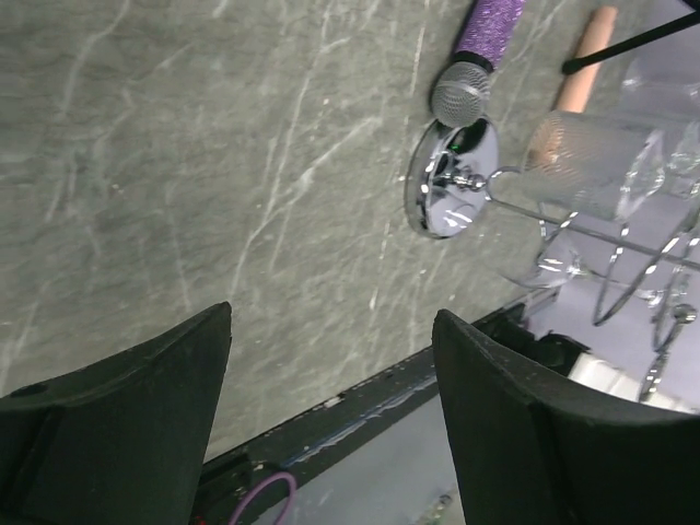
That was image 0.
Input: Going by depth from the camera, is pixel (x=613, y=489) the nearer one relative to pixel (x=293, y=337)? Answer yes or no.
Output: yes
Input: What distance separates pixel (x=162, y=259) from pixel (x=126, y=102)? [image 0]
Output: 10.1 centimeters
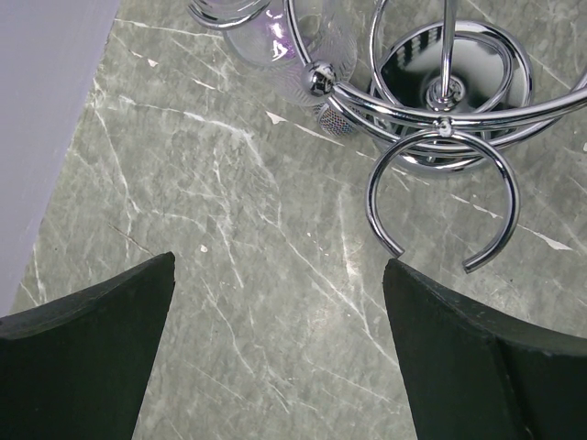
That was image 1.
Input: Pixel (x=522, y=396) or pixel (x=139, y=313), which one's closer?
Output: pixel (x=522, y=396)
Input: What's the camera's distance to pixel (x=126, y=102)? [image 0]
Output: 23.6 centimeters
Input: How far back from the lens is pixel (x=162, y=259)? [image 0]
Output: 28.7 centimeters
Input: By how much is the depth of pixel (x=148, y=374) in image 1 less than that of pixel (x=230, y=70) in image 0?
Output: 14.3 centimeters
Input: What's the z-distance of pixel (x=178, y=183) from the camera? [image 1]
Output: 45.1 centimeters
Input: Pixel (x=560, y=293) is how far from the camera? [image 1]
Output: 31.4 centimeters
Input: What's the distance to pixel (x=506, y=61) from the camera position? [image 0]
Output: 47.6 centimeters
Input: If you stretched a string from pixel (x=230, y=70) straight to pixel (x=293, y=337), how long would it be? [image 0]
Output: 23.9 centimeters
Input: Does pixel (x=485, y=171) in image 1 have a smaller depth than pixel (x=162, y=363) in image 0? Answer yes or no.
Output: no
